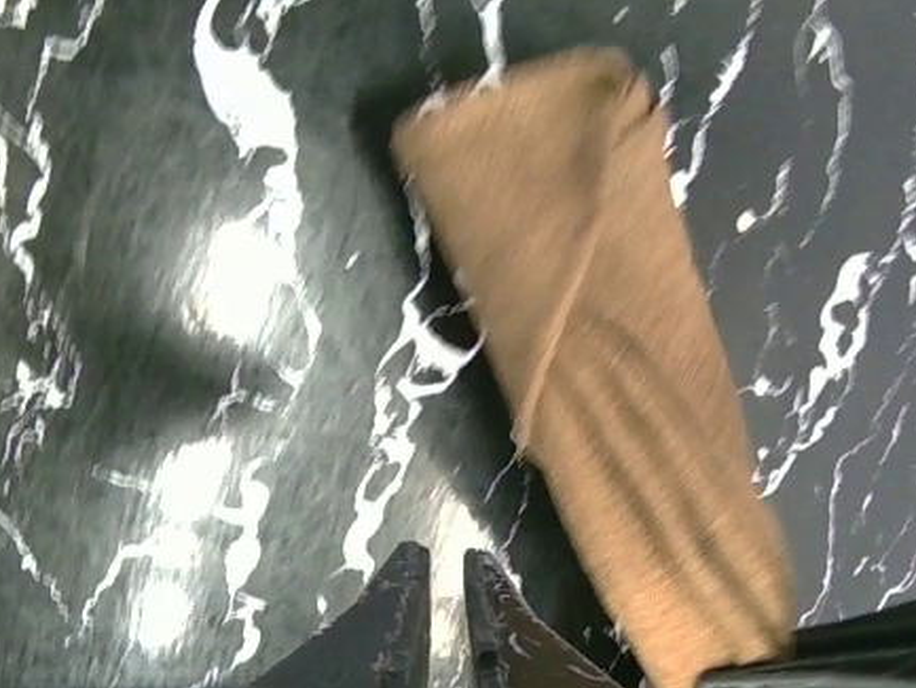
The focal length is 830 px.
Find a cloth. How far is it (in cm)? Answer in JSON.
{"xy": [536, 168], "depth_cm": 19.4}
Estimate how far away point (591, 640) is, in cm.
28.7
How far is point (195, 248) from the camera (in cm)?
19.3
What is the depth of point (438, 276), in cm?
22.2
